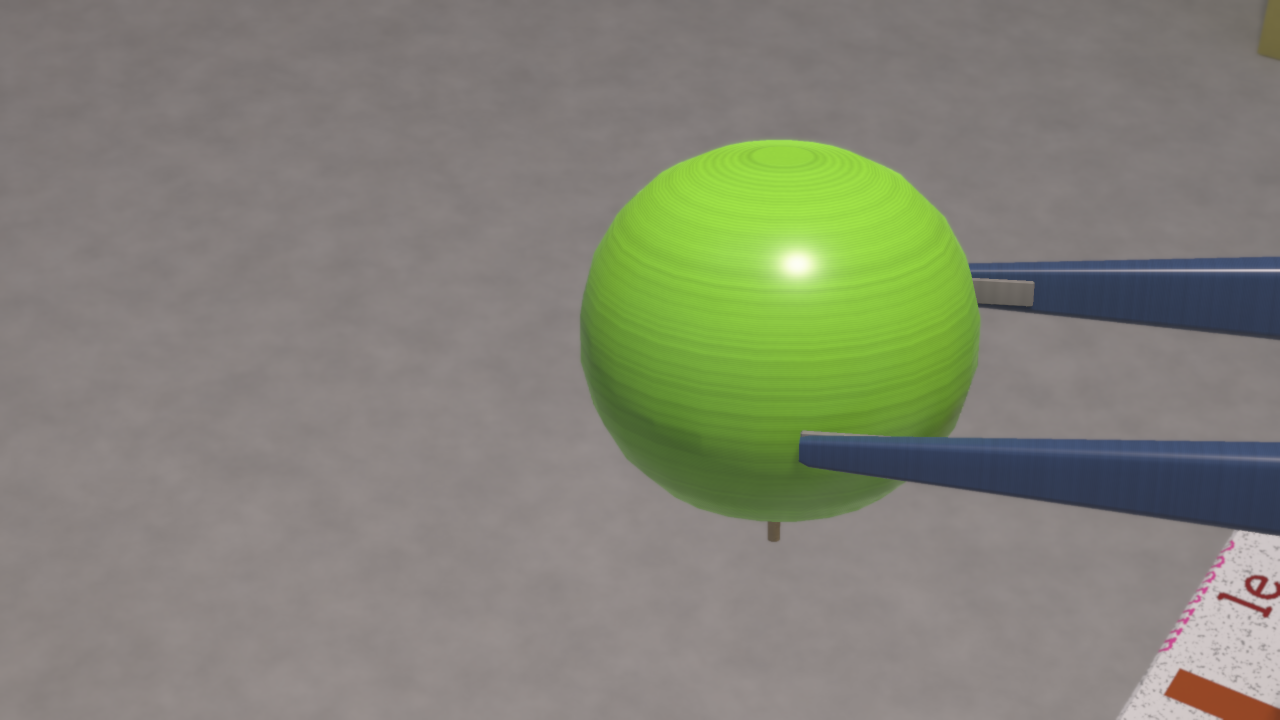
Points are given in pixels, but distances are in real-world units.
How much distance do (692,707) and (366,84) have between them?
118.1cm

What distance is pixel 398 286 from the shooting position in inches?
96.60

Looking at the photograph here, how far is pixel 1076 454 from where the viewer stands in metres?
0.370

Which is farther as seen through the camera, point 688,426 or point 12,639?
point 12,639

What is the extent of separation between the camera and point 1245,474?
365 millimetres

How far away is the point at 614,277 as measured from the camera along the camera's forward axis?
15.73 inches

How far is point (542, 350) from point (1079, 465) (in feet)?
6.563

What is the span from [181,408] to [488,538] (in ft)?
1.244

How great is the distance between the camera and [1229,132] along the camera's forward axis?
279.7 cm

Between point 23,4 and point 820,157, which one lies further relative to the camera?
point 23,4

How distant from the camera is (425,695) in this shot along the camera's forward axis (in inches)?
76.14

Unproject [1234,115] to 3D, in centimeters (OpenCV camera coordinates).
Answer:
(76.6, -31.5, 283.3)

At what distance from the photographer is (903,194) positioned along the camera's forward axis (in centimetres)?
40.2

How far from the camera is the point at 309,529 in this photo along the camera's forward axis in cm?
211.1

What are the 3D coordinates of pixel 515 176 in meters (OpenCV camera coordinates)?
(-0.150, -0.222, 2.654)

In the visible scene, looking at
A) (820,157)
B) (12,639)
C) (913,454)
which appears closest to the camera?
(913,454)

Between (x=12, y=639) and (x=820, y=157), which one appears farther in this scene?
(x=12, y=639)

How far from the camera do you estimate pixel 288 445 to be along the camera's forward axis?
87.22 inches

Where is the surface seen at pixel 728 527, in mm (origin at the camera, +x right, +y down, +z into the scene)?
(86, 163, 2133)

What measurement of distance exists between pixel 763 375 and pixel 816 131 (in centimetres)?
240.9

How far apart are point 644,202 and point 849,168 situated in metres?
0.038

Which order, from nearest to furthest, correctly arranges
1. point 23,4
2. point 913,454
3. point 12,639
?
point 913,454 < point 12,639 < point 23,4

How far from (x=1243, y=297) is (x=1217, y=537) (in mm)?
1768
